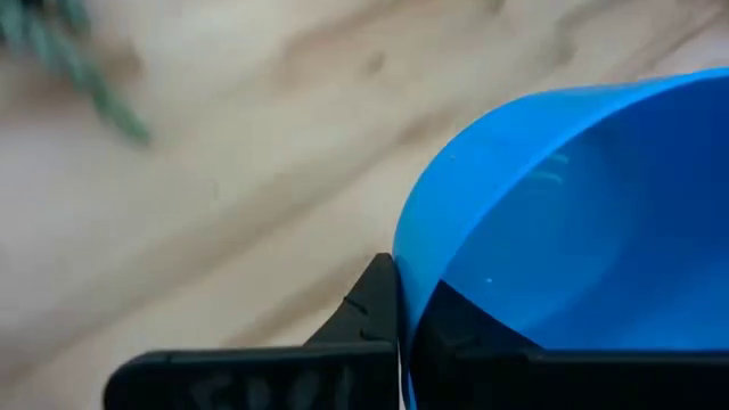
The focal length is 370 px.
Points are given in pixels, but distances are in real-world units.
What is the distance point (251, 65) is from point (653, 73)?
45.0 centimetres

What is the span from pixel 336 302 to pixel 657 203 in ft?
0.755

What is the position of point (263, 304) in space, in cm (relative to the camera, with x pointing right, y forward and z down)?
(-8.2, 28.9, 7.6)

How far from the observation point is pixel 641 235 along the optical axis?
0.474 ft

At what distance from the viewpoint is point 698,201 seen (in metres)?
0.132

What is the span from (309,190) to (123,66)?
0.534 feet

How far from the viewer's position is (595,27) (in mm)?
403

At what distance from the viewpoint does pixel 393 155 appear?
325 millimetres

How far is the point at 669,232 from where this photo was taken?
14.0cm

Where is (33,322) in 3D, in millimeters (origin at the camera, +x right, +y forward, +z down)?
(-225, 246, 77)

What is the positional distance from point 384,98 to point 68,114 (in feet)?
0.779

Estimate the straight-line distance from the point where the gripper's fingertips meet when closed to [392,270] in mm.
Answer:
16

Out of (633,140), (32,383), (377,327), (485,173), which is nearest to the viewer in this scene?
(377,327)

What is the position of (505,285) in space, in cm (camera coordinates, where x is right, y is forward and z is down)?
(5.5, 14.7, 3.1)

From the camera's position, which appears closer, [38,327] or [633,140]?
[633,140]

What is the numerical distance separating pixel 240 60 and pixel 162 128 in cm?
8.0

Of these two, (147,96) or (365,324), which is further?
(147,96)

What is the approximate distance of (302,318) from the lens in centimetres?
29.7

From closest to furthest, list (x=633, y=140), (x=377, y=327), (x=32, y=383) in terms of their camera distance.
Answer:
(x=377, y=327)
(x=633, y=140)
(x=32, y=383)

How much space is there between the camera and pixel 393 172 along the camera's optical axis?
1.065ft

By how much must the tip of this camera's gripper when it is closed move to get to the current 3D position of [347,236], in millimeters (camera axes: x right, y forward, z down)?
(-27, 201, 5)

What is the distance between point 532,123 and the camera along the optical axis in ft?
0.292

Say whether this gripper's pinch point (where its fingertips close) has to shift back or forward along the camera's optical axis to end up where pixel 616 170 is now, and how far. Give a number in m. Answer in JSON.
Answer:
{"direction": "forward", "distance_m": 0.027}

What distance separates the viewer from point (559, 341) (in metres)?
0.150

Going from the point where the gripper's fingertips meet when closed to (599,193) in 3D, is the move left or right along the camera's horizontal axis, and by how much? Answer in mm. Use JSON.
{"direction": "right", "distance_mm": 79}

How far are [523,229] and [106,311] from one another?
0.279 m

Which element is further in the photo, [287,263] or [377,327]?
[287,263]
